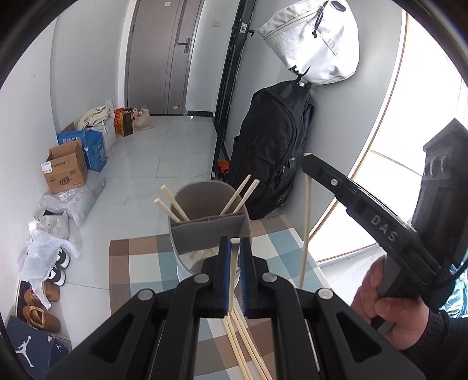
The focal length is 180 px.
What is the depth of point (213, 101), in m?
1.979
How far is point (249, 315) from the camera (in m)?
0.064
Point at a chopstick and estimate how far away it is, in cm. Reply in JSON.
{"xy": [236, 194], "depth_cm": 23.7}
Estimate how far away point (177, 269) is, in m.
0.279
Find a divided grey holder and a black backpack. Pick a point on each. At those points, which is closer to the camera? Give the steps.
Divided grey holder: pixel (202, 201), depth: about 23.9 cm
Black backpack: pixel (268, 145), depth: about 44.1 cm
Compare the depths: 23.9 < 44.1
Closer to the camera: divided grey holder
